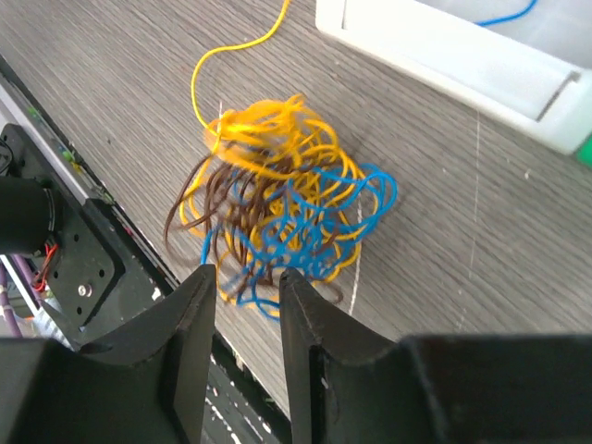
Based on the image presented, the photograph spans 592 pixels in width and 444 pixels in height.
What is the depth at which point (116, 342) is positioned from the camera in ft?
0.239

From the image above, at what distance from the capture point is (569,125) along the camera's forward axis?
0.478ft

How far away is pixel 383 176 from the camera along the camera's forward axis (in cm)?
20.8

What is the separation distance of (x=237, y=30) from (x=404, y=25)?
0.402 feet

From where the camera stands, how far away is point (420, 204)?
0.661ft

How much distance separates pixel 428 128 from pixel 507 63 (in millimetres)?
53

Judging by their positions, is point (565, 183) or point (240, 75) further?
point (240, 75)

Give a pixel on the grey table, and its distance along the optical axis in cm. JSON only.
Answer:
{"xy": [466, 250], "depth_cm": 19.2}

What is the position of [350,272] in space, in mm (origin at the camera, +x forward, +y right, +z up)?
(215, 28, -27)

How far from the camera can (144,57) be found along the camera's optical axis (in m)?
0.283

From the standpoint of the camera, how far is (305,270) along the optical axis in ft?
0.620

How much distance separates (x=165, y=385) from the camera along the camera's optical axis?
2.41 inches

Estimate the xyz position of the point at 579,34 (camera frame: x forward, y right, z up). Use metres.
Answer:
(0.174, 0.113, 0.075)

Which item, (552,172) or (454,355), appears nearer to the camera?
(454,355)

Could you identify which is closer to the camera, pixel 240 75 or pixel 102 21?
pixel 240 75

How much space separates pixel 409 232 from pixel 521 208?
4.8cm

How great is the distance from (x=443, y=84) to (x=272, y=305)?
14.0 cm

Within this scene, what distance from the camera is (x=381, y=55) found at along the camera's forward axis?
17.8cm
